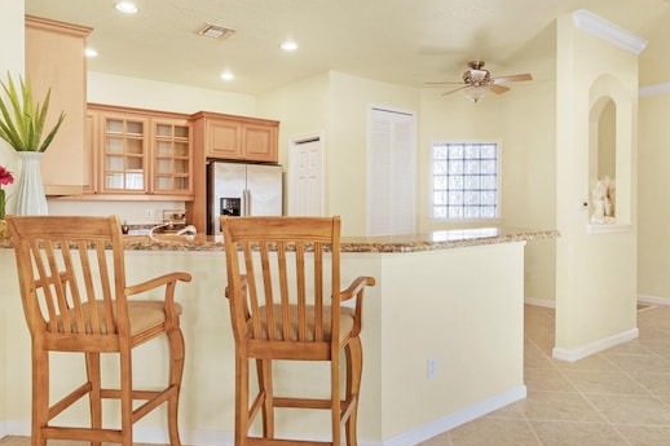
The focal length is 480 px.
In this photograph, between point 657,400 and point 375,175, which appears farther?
point 375,175

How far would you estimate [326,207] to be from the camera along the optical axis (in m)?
5.21

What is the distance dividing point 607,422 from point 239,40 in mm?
3913

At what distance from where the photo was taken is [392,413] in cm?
234

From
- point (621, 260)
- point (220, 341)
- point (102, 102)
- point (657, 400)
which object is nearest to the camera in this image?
point (220, 341)

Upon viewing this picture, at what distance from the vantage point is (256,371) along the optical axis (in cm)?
233

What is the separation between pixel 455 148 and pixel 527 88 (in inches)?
42.2

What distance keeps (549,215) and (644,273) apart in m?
1.55

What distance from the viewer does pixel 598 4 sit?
3534 millimetres

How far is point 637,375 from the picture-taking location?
343 cm

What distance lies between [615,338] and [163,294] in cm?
377

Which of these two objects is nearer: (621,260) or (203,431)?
(203,431)

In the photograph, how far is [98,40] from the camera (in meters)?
4.22

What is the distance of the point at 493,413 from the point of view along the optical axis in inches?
110

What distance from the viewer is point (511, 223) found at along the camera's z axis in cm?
600

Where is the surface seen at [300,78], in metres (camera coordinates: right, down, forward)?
(-0.39, -1.64, 5.43)

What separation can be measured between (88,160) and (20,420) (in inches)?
115

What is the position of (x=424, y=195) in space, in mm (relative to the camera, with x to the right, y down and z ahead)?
(1147, -348, 6172)

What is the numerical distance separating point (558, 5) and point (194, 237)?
10.1ft

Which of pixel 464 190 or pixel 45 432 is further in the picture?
pixel 464 190

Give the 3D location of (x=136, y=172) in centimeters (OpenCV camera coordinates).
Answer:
(-212, -54, 512)

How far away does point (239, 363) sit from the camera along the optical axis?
179cm

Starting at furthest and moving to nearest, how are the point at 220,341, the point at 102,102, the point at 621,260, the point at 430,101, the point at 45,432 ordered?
the point at 430,101 → the point at 102,102 → the point at 621,260 → the point at 220,341 → the point at 45,432
